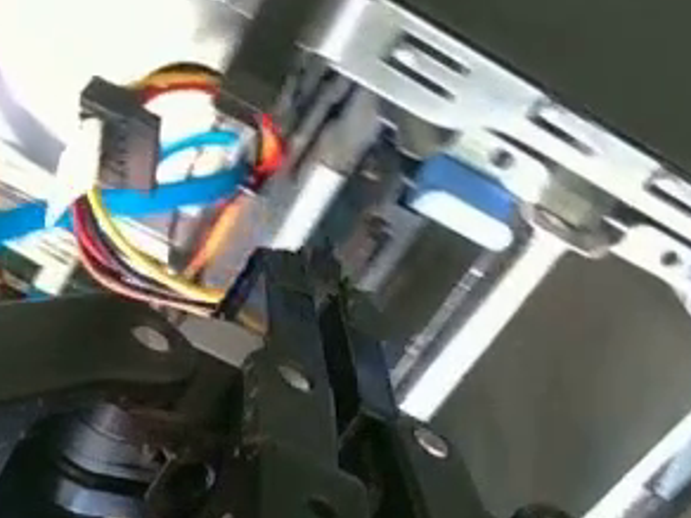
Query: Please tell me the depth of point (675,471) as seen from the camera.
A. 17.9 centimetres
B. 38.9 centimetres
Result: A
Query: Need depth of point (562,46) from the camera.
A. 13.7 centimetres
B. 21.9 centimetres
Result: A
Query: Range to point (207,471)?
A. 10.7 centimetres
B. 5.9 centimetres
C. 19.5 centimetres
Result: A
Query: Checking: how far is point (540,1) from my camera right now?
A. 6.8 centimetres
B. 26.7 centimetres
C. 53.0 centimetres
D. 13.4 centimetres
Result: D
